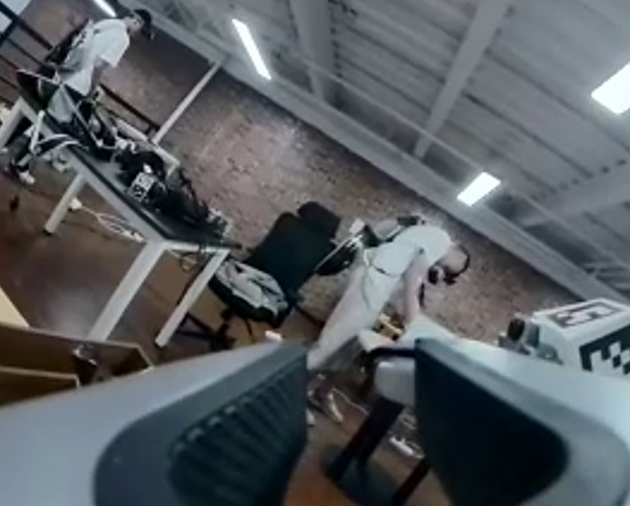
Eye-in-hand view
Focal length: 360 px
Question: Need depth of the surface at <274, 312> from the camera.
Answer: The depth is 2.16 m.

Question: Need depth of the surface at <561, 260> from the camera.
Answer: The depth is 4.19 m.

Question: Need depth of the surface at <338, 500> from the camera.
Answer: The depth is 1.72 m.

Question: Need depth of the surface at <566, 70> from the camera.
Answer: The depth is 1.87 m.

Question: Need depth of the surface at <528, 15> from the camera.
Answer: The depth is 1.67 m.

